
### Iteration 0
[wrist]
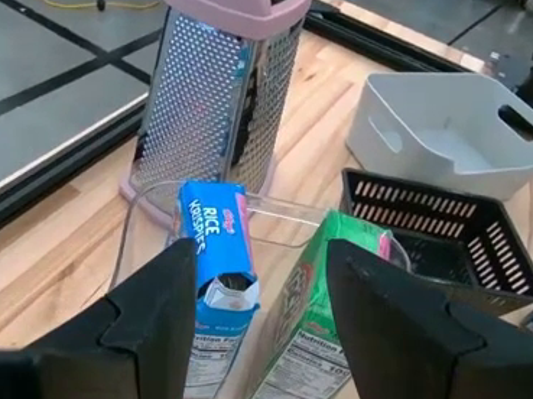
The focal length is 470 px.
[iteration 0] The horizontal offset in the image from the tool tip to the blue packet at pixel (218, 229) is 1.2 cm to the left.

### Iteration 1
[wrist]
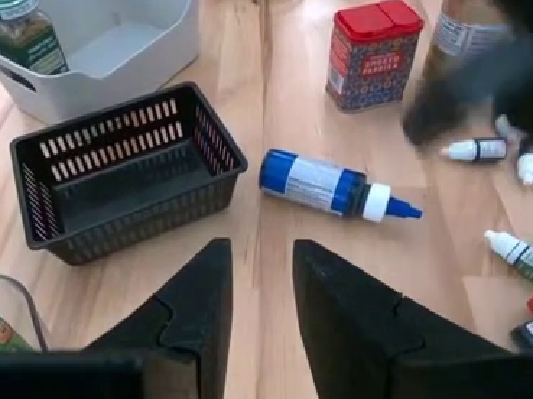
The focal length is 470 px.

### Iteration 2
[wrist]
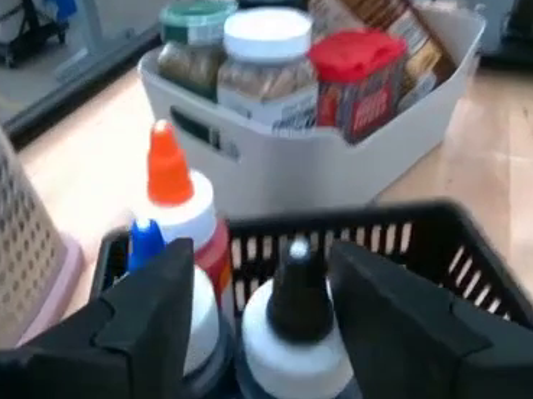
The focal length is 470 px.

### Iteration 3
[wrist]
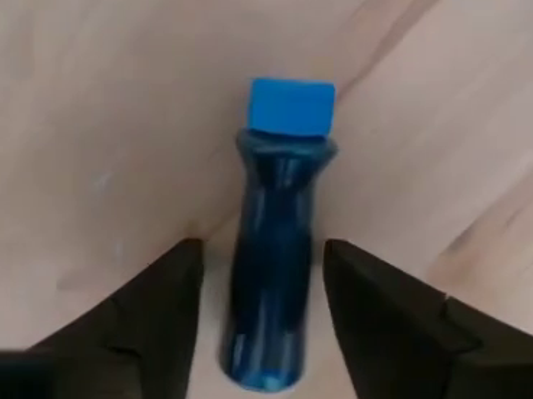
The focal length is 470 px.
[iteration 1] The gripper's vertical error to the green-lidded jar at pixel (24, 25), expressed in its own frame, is 4.5 cm up.
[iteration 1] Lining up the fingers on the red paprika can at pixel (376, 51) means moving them 11.8 cm to the right and 2.5 cm up.
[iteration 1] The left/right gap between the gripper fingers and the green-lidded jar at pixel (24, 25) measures 18.6 cm to the left.
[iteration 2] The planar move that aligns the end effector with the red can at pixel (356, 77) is 6.1 cm to the right and 2.3 cm up.
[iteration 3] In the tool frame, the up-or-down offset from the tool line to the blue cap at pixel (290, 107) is 4.0 cm up.
